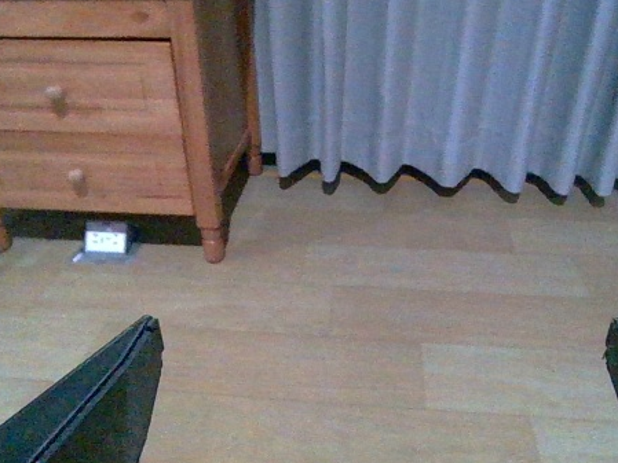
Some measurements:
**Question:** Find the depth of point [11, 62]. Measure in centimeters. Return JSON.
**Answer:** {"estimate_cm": 83.1}

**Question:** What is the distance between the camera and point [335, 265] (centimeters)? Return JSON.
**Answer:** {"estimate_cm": 101.8}

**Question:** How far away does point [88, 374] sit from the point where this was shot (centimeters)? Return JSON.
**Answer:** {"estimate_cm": 8.4}

